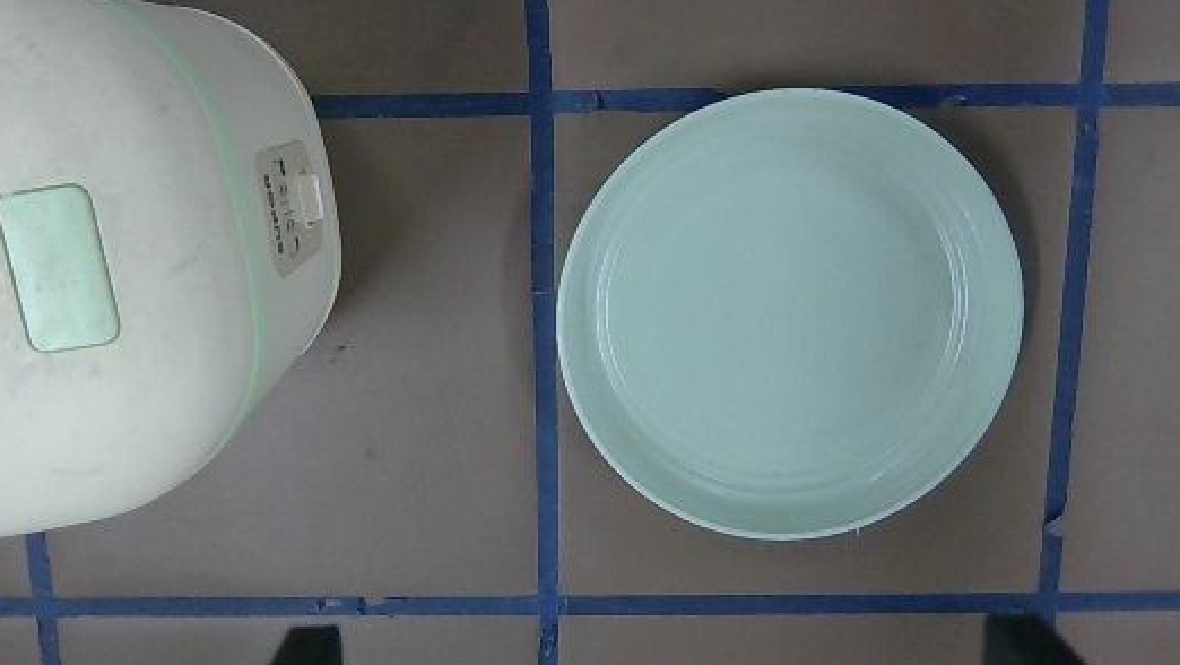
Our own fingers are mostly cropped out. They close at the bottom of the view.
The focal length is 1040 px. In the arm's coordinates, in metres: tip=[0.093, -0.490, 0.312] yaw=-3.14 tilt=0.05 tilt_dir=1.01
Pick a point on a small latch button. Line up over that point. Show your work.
Small latch button: at (304, 202)
Spot straight below the gripper: (628, 298)
Offset right in the picture ≈ -0.120 m
Offset up in the picture ≈ 0.050 m
Picture right, in the arm's axes = (cos(yaw), sin(yaw)) = (cos(-3.14), sin(-3.14)) = (-1.000, -0.002)
Picture up, in the arm's axes = (-sin(yaw), cos(yaw)) = (0.002, -1.000)
Move = offset right × picture right + offset up × picture up = -0.120 × (-1.000, -0.002) + 0.050 × (0.002, -1.000) = (0.120, -0.050) m
Goal = tip + move = (0.093, -0.490) + (0.120, -0.050) = (0.213, -0.540) m
Length of the move = √(0.120² + (-0.050)²) = 0.130 m
Lined up to begin with (within 0.02 m)? 0.130 ≥ 0.02, so no
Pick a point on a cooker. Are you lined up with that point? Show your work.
Cooker: at (55, 265)
Spot straight below the gripper: (628, 298)
Offset right in the picture ≈ -0.159 m
Offset up in the picture ≈ 0.042 m
Picture right, in the arm's axes = (cos(yaw), sin(yaw)) = (cos(-3.14), sin(-3.14)) = (-1.000, -0.002)
Picture up, in the arm's axes = (-sin(yaw), cos(yaw)) = (0.002, -1.000)
Move = offset right × picture right + offset up × picture up = -0.159 × (-1.000, -0.002) + 0.042 × (0.002, -1.000) = (0.159, -0.042) m
Goal = tip + move = (0.093, -0.490) + (0.159, -0.042) = (0.252, -0.532) m
Length of the move = √(0.159² + (-0.042)²) = 0.164 m
Lined up (within 0.02 m)? 0.164 ≥ 0.02, so no
